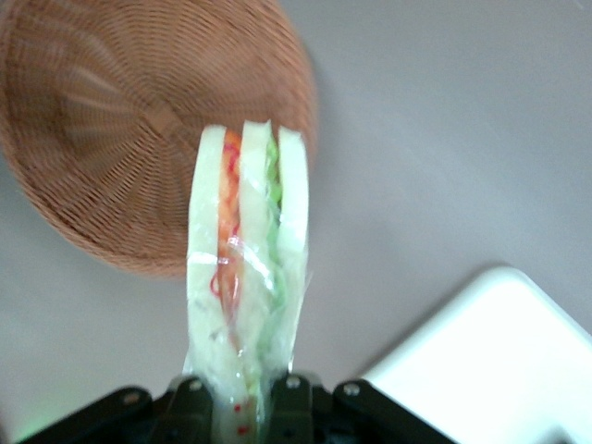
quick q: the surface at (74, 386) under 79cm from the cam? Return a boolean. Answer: True
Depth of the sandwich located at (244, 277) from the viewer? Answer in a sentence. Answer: I'd say 11.8cm.
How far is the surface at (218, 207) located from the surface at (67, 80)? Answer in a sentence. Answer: I get 33.3cm.
